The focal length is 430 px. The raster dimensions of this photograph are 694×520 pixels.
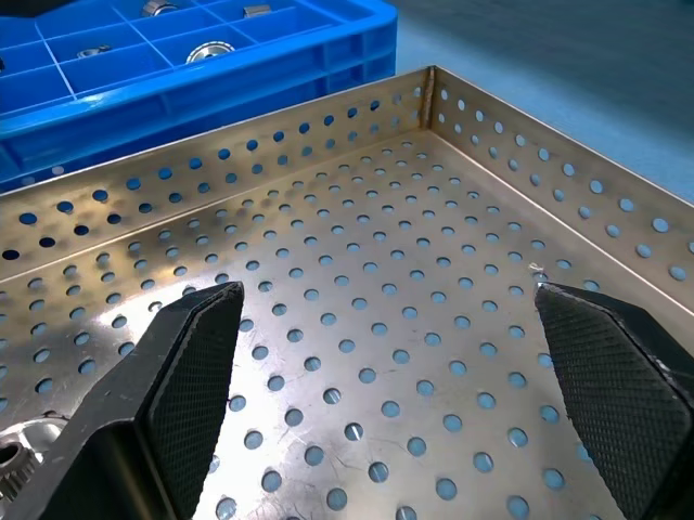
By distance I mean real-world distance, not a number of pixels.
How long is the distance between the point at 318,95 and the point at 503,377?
18.7cm

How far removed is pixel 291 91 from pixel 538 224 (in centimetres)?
15.2

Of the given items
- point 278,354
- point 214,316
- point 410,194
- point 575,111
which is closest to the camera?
point 214,316

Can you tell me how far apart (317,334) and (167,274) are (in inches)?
3.19

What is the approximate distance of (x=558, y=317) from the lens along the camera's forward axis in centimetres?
9.2

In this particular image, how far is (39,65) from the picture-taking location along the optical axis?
0.299 meters

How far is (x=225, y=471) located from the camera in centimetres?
14.0

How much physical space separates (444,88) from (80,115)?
0.195 metres

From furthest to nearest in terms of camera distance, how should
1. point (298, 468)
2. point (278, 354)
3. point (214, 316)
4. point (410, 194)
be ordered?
point (410, 194) > point (278, 354) > point (298, 468) > point (214, 316)

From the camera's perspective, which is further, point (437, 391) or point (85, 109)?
point (85, 109)

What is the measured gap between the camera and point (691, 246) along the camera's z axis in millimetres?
167

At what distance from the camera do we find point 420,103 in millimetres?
265

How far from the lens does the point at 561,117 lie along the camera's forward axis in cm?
28.1

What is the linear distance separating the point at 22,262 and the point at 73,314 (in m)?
0.043

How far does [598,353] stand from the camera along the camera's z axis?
77mm

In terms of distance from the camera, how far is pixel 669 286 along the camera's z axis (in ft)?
0.577

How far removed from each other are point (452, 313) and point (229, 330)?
0.114m

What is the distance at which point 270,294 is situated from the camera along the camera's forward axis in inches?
7.50

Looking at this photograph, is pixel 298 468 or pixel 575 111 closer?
pixel 298 468

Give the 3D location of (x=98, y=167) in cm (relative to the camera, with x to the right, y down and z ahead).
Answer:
(-11.5, -4.5, 20.0)

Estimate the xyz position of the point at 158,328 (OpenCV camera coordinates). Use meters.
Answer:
(-0.031, 0.011, 0.072)

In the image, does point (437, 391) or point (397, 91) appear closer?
point (437, 391)

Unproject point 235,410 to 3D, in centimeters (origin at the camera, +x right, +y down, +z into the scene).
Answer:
(-3.8, 5.4, 15.5)
